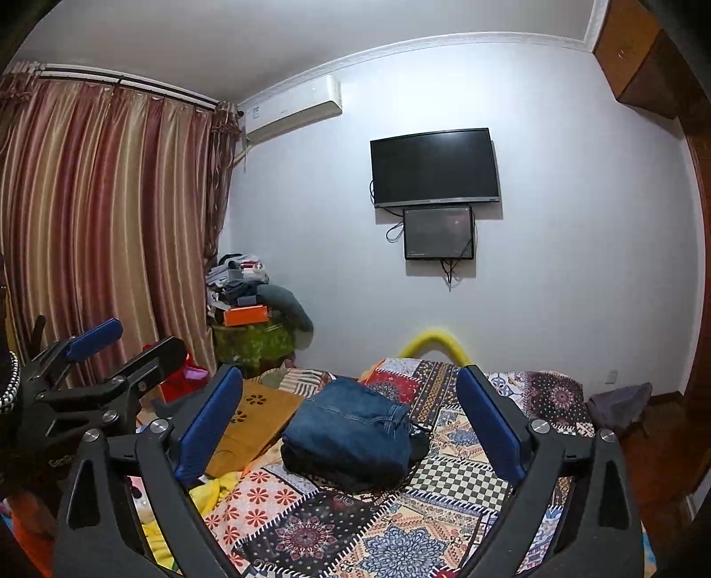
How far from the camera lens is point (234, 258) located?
188.6 cm

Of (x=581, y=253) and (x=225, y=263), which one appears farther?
(x=225, y=263)

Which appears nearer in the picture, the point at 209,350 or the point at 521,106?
the point at 521,106

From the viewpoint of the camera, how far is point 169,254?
154.3cm

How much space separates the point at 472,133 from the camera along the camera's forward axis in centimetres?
122.4

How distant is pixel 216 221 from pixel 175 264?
0.625 metres

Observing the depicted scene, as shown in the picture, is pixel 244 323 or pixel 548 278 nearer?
pixel 548 278

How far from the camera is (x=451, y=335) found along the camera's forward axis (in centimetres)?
150.3

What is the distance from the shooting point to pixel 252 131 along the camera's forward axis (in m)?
1.824

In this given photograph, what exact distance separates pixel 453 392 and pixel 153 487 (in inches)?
31.97

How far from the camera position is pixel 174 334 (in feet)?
5.022

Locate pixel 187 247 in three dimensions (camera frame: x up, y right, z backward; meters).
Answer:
(0.315, -1.092, -1.635)

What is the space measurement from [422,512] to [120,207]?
1.930 meters

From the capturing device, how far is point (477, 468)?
399 millimetres

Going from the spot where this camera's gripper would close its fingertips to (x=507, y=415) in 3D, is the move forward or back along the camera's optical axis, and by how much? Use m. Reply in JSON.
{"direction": "back", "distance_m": 0.045}

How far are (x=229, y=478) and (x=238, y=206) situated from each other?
2094 millimetres

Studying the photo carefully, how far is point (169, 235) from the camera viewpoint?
1542 millimetres

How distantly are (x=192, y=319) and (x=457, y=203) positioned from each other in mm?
1787

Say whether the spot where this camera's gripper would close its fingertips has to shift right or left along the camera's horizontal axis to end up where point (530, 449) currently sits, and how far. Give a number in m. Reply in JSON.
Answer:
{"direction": "right", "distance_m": 0.062}

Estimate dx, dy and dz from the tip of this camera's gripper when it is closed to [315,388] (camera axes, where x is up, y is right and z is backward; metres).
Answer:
(-0.365, -0.135, -0.987)

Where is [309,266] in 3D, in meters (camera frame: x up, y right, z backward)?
(0.182, -0.253, -1.846)

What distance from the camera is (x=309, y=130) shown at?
172.7 centimetres

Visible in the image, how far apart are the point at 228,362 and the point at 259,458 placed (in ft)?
3.949

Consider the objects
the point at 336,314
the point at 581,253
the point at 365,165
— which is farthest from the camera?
the point at 336,314

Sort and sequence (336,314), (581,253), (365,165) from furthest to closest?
1. (336,314)
2. (365,165)
3. (581,253)

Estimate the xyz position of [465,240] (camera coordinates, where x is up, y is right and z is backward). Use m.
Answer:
(0.280, 0.627, -1.332)

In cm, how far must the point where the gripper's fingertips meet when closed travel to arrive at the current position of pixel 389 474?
36.2
